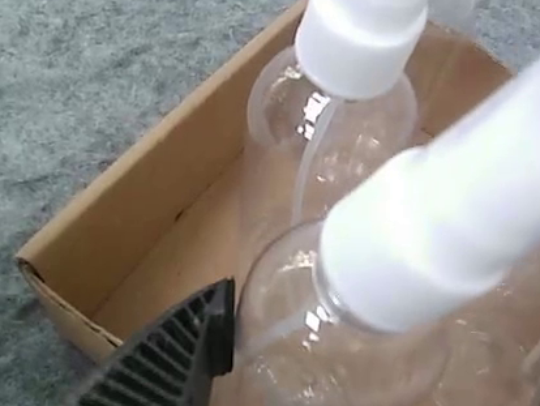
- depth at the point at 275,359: 12.2 cm
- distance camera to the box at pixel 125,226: 19.1 cm
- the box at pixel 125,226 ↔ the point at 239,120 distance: 6.2 cm
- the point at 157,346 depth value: 10.9 cm
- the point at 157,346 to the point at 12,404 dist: 10.8 cm
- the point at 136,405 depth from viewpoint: 9.7 cm
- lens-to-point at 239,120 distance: 22.5 cm
